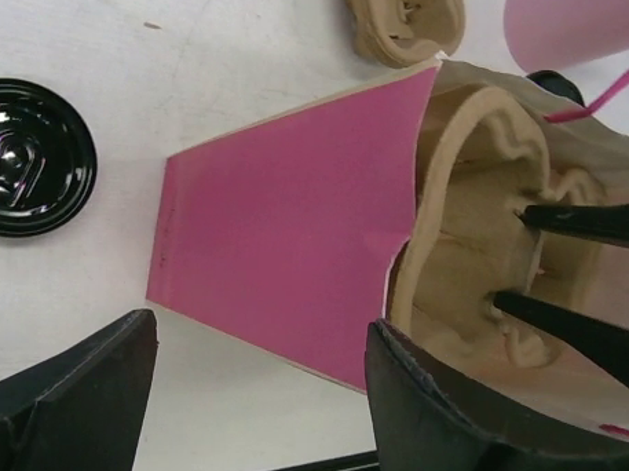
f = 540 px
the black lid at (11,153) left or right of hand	Left.
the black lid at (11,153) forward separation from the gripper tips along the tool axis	16.8 cm.
